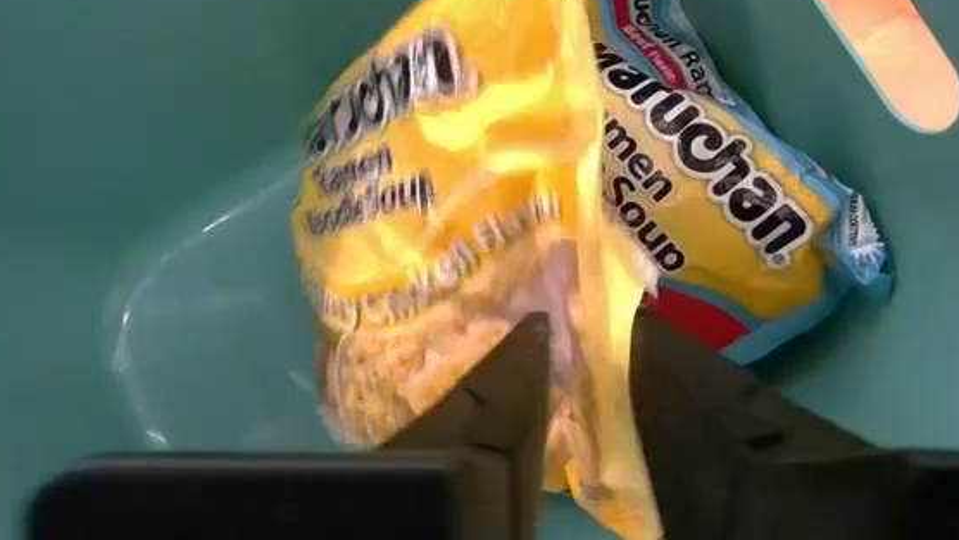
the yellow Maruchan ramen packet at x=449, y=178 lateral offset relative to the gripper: Left by 0.03m.
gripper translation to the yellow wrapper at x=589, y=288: Left by 0.00m, up by 0.01m, back by 0.00m.
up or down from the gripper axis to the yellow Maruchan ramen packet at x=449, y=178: Up.
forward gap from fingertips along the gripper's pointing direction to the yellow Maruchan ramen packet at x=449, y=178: 0.03m.
